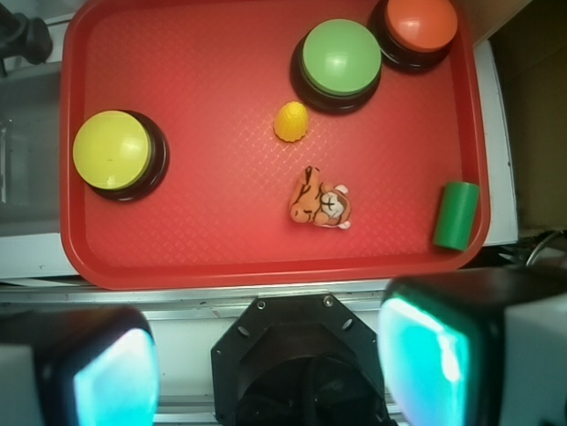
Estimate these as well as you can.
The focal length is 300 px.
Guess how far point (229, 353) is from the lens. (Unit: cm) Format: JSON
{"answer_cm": 25.5}

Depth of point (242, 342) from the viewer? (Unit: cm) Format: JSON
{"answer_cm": 25.5}

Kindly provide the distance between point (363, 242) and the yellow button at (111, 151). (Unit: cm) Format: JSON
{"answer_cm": 23.8}

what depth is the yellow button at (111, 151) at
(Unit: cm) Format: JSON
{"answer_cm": 24.4}

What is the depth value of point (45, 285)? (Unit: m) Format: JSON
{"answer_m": 0.280}

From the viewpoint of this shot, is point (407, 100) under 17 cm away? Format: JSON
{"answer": false}

